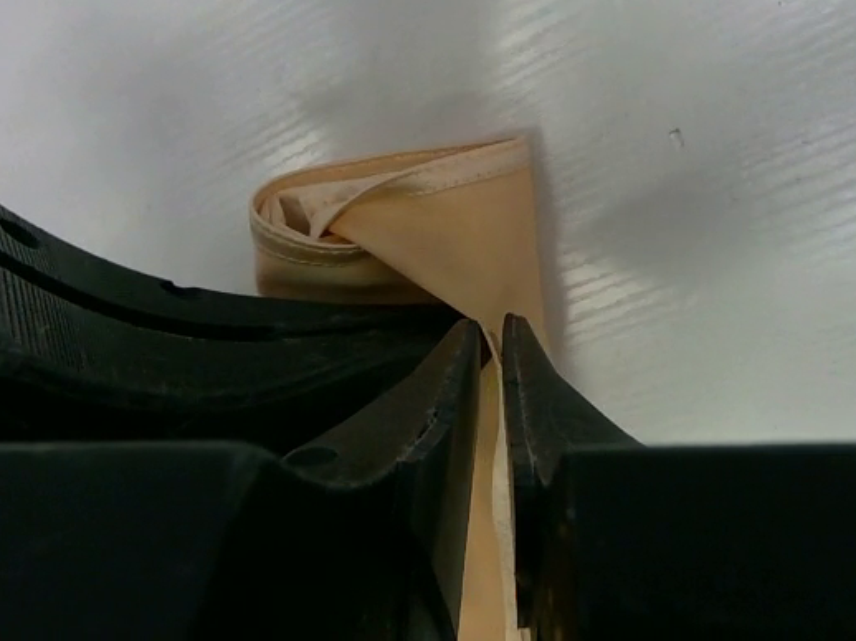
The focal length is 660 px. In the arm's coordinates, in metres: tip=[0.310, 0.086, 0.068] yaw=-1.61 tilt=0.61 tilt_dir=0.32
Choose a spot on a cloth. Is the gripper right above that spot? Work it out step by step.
Cloth: pixel (417, 227)
Spot straight below the gripper: (519, 292)
Error right in the picture ≈ -0.025 m
Error up in the picture ≈ 0.018 m
Picture right, in the arm's axes = (cos(yaw), sin(yaw)) = (cos(-1.61), sin(-1.61)) = (-0.039, -0.999)
Picture up, in the arm's axes = (-sin(yaw), cos(yaw)) = (0.999, -0.039)
Move = error right × picture right + error up × picture up = -0.025 × (-0.039, -0.999) + 0.018 × (0.999, -0.039) = (0.019, 0.024) m
Goal = tip + move = (0.310, 0.086) + (0.019, 0.024) = (0.329, 0.110) m
Length of the move = √(0.019² + 0.024²) = 0.031 m
Lined up (within 0.02 m)? 0.031 ≥ 0.02, so no
